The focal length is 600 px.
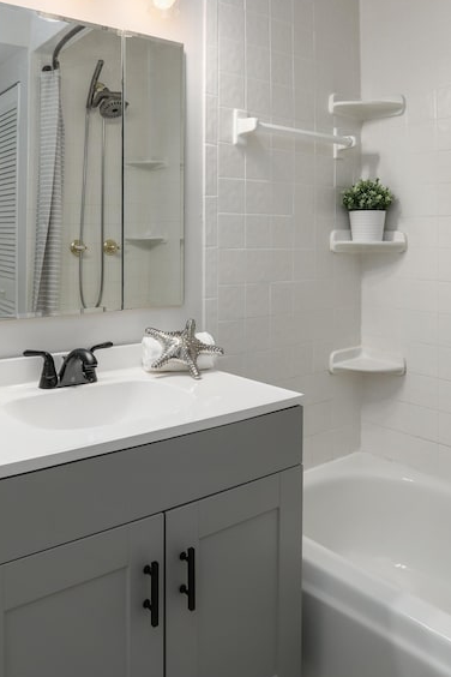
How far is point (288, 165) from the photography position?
2.14 meters

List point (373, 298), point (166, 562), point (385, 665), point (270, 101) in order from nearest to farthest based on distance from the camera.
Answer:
point (166, 562) < point (385, 665) < point (270, 101) < point (373, 298)

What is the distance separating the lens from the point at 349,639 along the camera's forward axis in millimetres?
1639

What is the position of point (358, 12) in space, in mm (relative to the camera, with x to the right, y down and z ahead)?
(547, -1338, 2344)

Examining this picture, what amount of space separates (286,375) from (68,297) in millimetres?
927

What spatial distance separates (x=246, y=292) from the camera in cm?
208

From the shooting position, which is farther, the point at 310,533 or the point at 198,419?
the point at 310,533

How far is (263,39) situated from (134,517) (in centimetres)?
163

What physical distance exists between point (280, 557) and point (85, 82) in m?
1.34

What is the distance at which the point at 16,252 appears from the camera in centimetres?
152

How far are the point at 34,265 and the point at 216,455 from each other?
2.27 ft

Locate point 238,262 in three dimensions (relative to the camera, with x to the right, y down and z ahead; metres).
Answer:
(0.04, -0.26, 2.04)

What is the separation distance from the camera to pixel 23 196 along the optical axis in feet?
4.94

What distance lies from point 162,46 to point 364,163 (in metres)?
1.05

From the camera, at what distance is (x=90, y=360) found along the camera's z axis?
1.58 metres

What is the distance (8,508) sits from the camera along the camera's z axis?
3.44ft

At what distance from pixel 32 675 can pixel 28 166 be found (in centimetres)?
112

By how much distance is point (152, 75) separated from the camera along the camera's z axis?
67.5 inches

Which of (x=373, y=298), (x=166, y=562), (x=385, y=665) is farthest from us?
(x=373, y=298)

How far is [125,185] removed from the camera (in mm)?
1701

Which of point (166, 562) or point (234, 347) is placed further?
point (234, 347)

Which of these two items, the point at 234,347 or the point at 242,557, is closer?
the point at 242,557

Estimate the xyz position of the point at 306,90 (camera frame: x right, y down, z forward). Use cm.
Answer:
(31, -93, 217)
